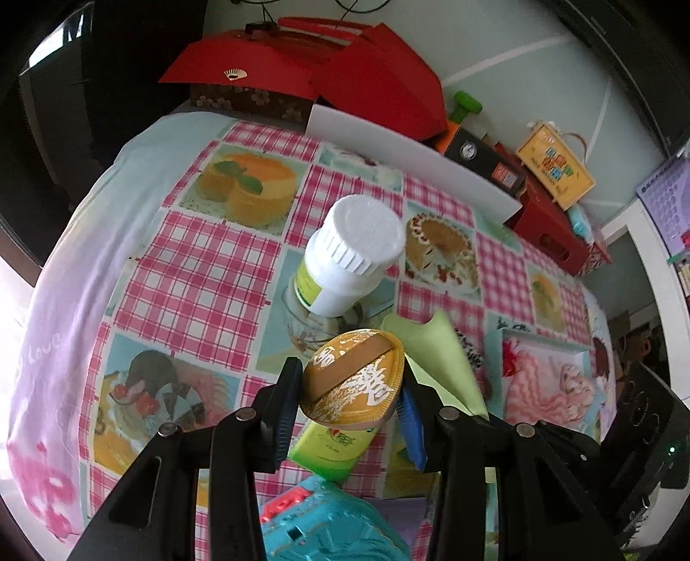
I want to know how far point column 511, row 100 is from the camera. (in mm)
429 millimetres
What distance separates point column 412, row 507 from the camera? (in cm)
17.2 centimetres
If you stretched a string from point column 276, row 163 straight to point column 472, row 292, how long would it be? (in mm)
284 millimetres
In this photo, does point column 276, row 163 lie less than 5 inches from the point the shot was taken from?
No
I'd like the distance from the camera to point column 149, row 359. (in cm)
16.0 centimetres
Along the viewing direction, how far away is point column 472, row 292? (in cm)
30.0 centimetres
